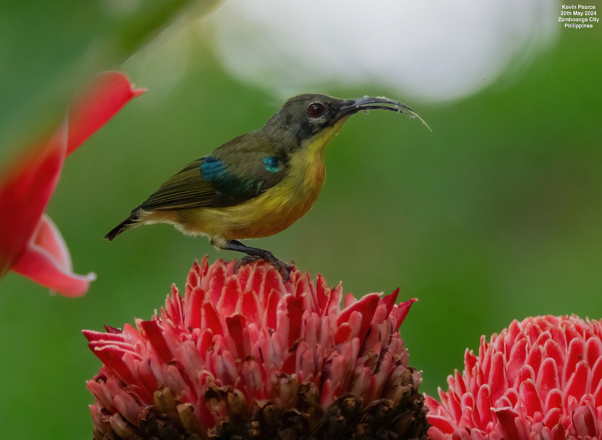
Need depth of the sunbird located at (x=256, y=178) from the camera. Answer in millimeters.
about 289 millimetres
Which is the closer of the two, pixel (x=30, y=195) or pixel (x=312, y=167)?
pixel (x=30, y=195)
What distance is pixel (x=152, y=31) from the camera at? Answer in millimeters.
about 150 millimetres
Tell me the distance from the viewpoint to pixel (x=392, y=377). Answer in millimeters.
about 221 millimetres
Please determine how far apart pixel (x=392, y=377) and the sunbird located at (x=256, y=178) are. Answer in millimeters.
about 89 millimetres
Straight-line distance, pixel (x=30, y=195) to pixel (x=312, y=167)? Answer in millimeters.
about 152 millimetres
